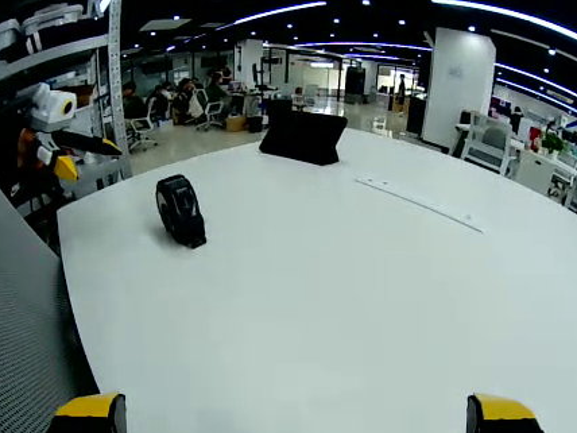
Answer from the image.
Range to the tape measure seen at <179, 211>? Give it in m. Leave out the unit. 0.371
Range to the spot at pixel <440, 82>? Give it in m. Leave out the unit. 4.914
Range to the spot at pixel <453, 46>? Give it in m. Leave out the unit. 4.426
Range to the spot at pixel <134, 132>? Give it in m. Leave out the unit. 4.235
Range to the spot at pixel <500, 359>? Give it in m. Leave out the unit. 0.207
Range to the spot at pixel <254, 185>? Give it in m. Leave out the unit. 0.587
